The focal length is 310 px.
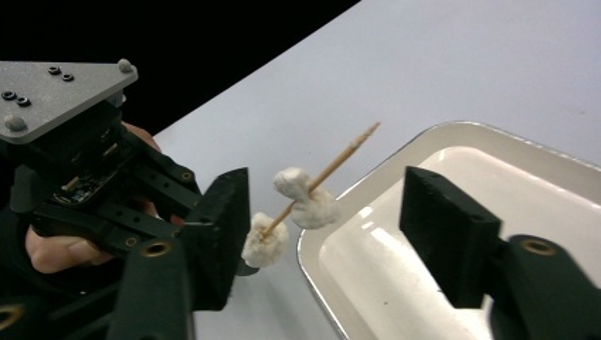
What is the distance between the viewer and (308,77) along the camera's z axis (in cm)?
39.6

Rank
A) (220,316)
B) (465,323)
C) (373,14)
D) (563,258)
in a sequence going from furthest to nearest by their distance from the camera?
1. (373,14)
2. (220,316)
3. (465,323)
4. (563,258)

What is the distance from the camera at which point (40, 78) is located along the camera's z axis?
0.452ft

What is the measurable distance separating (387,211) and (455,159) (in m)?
0.061

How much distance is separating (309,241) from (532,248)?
0.149 metres

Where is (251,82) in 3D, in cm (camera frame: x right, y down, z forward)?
(-7.2, -12.9, 45.9)

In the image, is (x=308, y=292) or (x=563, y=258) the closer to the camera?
(x=563, y=258)

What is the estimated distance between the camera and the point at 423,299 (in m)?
0.161

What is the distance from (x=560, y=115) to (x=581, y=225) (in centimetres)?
8.8

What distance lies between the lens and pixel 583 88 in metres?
0.211

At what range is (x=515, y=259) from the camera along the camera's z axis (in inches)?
2.40

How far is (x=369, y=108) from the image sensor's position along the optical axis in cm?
29.7

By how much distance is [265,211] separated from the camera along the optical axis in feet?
0.852

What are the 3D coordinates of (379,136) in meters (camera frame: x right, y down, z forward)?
(0.068, -0.028, 0.264)

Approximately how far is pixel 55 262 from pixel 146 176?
6.5 cm

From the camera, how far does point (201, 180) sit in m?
0.333

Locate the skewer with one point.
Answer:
(333, 166)

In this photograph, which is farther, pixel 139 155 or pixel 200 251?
pixel 139 155
